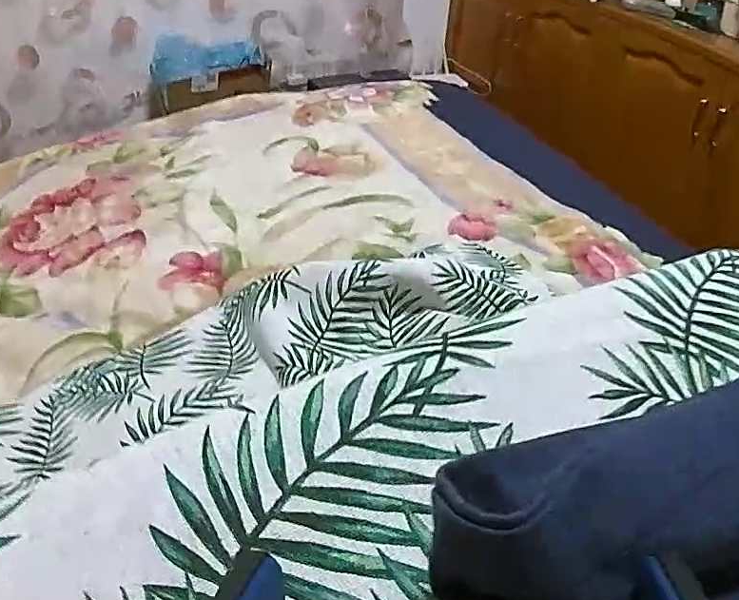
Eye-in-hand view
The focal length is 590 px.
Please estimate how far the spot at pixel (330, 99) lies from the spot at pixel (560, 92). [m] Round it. Approx. 0.80 metres.
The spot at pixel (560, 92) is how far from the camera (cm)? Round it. Approx. 165 centimetres.
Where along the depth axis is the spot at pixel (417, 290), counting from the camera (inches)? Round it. Approx. 21 inches.
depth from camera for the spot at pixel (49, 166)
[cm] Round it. Approx. 100 centimetres.
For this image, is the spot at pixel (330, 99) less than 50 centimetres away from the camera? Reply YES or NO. NO.
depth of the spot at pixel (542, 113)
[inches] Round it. Approx. 69 inches.
